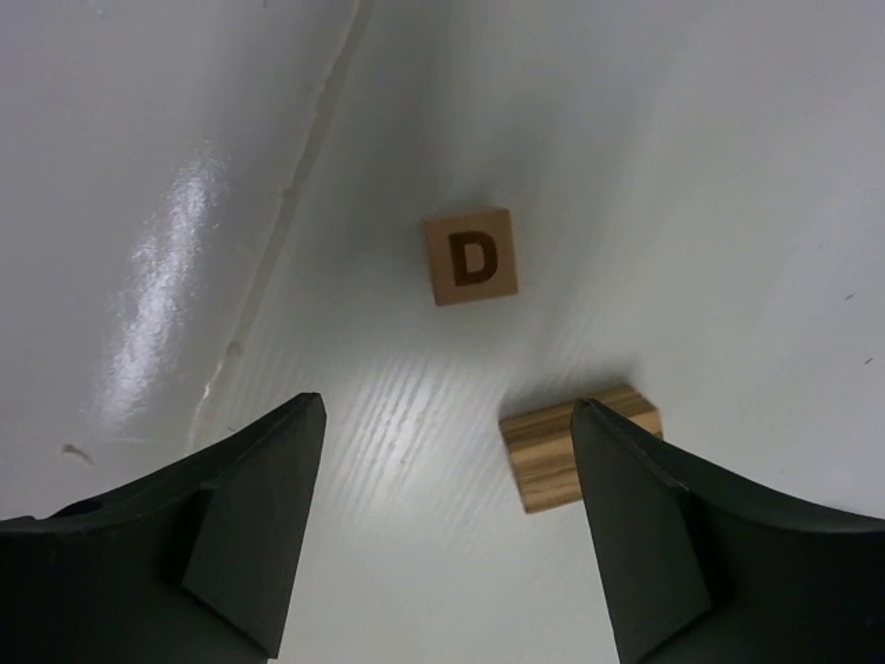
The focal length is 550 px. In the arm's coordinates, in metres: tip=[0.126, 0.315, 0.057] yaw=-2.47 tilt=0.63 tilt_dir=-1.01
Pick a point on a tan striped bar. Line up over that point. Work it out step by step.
Tan striped bar: pixel (535, 436)
Going straight down, the gripper lands at: (429, 349)
Error right in the picture: about 0.041 m
Error up in the picture: about -0.031 m
Picture right, in the arm's axes = (cos(yaw), sin(yaw)) = (cos(-2.47), sin(-2.47)) = (-0.783, -0.622)
Picture up, in the arm's axes = (-sin(yaw), cos(yaw)) = (0.622, -0.783)
Move = error right * picture right + error up * picture up = 0.041 * (-0.783, -0.622) + (-0.031) * (0.622, -0.783) = (-0.051, -0.001) m
Target = tip + move = (0.126, 0.315) + (-0.051, -0.001) = (0.075, 0.314) m
Distance to move = sqrt((-0.051)^2 + (-0.001)^2) = 0.051 m
Lined up before moving (within 0.02 m)? 0.051 >= 0.02, so no
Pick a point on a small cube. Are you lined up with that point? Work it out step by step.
Small cube: pixel (472, 249)
Going straight down, the gripper lands at: (429, 349)
Error right in the picture: about 0.014 m
Error up in the picture: about 0.042 m
Picture right, in the arm's axes = (cos(yaw), sin(yaw)) = (cos(-2.47), sin(-2.47)) = (-0.783, -0.622)
Picture up, in the arm's axes = (-sin(yaw), cos(yaw)) = (0.622, -0.783)
Move = error right * picture right + error up * picture up = 0.014 * (-0.783, -0.622) + 0.042 * (0.622, -0.783) = (0.015, -0.042) m
Target = tip + move = (0.126, 0.315) + (0.015, -0.042) = (0.141, 0.273) m
Distance to move = sqrt(0.015^2 + (-0.042)^2) = 0.045 m
Lined up (within 0.02 m)? 0.045 >= 0.02, so no
